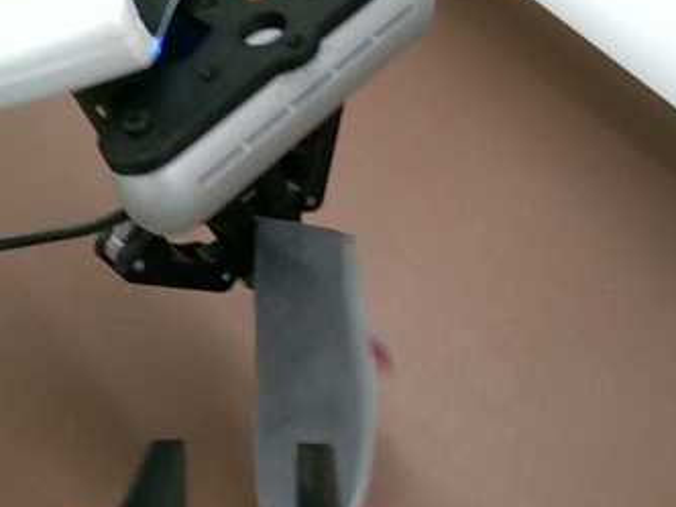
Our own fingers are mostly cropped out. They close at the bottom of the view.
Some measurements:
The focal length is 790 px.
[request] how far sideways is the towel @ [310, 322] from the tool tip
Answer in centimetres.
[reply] 1.7 centimetres right.
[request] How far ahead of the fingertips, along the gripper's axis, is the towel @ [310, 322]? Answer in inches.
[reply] Looks like 5.0 inches.
